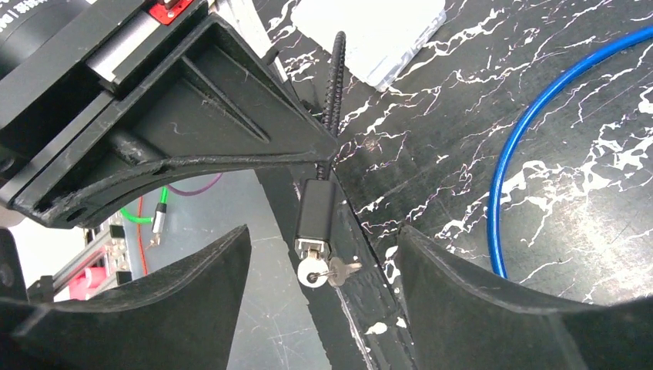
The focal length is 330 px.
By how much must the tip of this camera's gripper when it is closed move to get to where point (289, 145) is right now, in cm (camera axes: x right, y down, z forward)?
(-0.9, -3.8, 0.6)

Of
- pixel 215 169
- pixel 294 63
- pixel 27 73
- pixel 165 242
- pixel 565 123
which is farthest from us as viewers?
pixel 165 242

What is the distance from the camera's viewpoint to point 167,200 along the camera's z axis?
2.191ft

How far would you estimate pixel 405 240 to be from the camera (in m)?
0.133

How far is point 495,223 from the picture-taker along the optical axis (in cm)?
35.7

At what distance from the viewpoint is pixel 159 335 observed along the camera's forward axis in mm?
67

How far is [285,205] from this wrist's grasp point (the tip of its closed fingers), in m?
0.369

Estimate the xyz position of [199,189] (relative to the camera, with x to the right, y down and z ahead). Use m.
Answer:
(-0.238, 0.001, 0.623)

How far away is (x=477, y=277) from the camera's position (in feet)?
0.285

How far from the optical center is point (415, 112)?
1.423 ft

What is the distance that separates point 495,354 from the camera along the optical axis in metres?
0.062

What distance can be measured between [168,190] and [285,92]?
0.603 m

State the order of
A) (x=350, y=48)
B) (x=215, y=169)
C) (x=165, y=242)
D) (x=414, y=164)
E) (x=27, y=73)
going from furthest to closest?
(x=165, y=242) > (x=350, y=48) > (x=414, y=164) > (x=215, y=169) > (x=27, y=73)

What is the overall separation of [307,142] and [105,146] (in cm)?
8.1

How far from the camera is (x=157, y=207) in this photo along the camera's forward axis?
2.138ft

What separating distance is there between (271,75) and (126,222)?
2.372 feet

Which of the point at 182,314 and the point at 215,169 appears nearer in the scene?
the point at 182,314

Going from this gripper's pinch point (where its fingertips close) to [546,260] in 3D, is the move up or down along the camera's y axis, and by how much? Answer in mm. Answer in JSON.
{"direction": "down", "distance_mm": 55}

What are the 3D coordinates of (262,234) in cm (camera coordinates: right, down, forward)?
(-10.1, 7.3, 52.7)

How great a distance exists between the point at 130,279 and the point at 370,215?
1.790ft

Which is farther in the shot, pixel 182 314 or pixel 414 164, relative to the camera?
pixel 414 164

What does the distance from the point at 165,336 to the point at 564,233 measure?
1.240ft

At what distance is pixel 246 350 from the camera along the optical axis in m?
0.506

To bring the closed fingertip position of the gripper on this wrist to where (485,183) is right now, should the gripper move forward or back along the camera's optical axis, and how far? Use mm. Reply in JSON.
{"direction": "forward", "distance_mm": 227}

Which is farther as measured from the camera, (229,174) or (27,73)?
(229,174)

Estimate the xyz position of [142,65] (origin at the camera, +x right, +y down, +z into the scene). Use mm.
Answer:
(-66, -43, 118)

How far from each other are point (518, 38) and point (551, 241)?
232 mm
